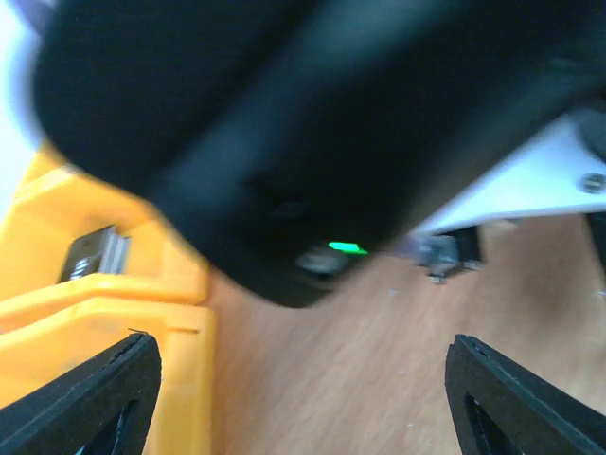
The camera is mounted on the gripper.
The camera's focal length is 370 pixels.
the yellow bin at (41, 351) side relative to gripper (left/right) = Left.
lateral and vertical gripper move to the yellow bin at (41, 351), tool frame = Left by 16.6 cm, down by 10.2 cm.
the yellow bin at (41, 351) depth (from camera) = 23.3 cm.
